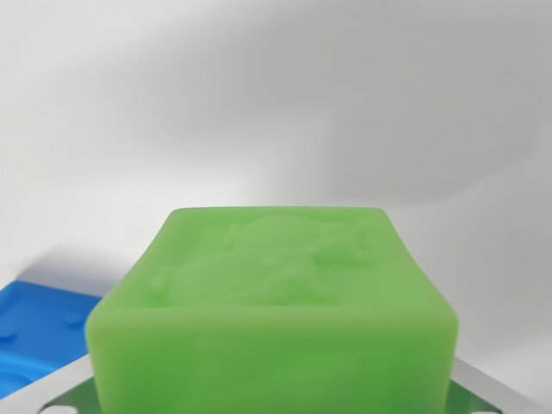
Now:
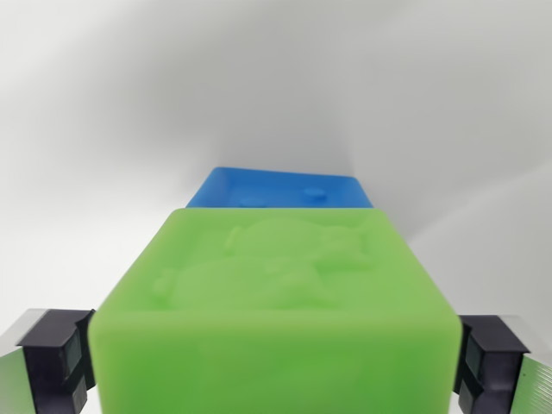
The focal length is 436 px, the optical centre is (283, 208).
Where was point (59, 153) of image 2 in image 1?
out of view
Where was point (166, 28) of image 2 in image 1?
out of view
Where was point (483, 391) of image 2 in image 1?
out of view
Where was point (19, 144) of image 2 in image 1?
out of view
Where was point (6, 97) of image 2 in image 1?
out of view
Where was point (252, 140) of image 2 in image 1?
[42, 267]
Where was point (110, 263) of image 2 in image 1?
out of view
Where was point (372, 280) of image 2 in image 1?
moved
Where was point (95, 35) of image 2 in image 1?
out of view
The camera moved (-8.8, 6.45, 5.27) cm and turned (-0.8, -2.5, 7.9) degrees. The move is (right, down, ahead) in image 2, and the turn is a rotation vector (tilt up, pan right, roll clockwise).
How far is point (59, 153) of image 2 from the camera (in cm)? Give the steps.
Match in image 1: out of view, so can't triangulate
Depth ≈ 16.2 cm
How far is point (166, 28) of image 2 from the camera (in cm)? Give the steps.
Match in image 1: out of view, so can't triangulate
Depth ≈ 14.9 cm
